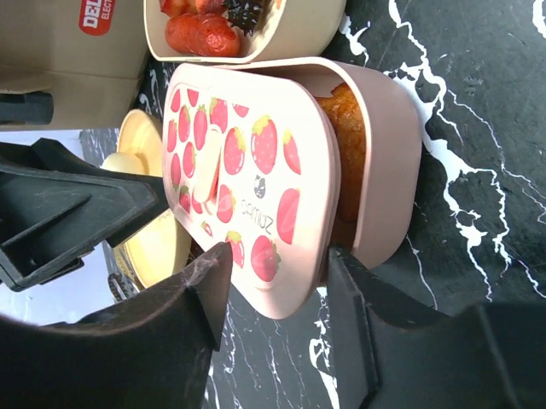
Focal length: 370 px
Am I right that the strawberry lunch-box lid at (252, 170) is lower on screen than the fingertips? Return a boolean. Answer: false
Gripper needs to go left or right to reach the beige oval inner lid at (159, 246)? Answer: left
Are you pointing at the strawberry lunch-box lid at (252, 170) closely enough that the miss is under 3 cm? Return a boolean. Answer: true
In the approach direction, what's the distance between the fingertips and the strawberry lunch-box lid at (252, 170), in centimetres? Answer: 4.1
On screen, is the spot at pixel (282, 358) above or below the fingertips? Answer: below
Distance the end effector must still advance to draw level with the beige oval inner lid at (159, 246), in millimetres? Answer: 150
